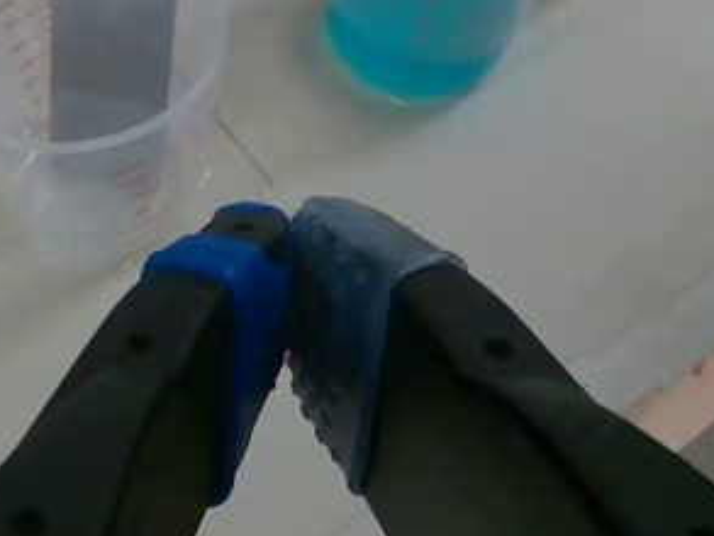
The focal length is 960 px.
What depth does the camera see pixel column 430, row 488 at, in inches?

It's roughly 4.0 inches from the lens.

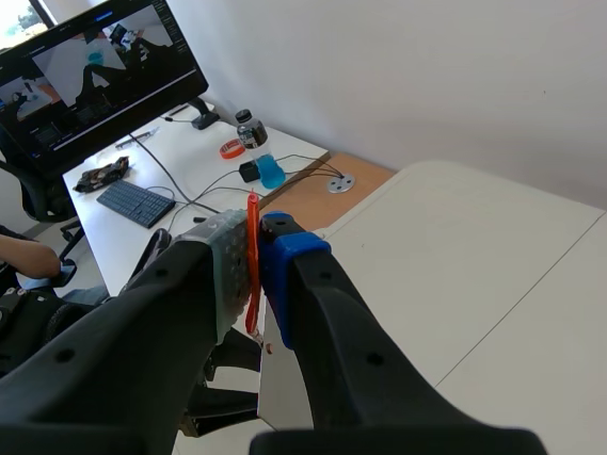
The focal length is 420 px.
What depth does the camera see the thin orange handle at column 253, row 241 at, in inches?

It's roughly 4.9 inches from the lens.

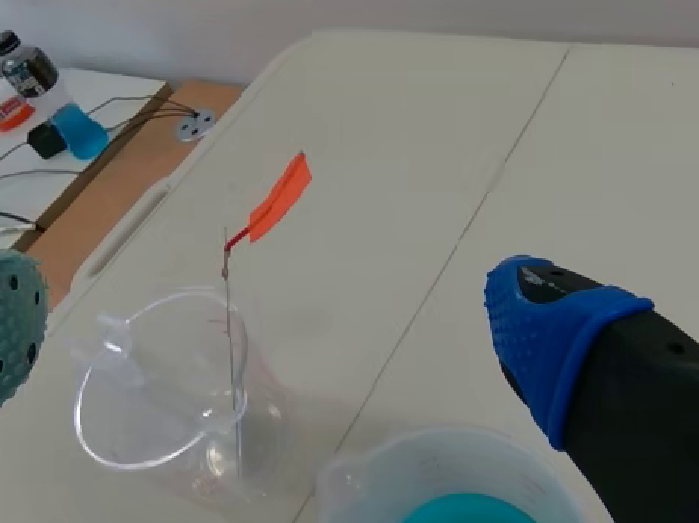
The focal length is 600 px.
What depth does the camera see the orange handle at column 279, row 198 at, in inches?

It's roughly 17.5 inches from the lens.

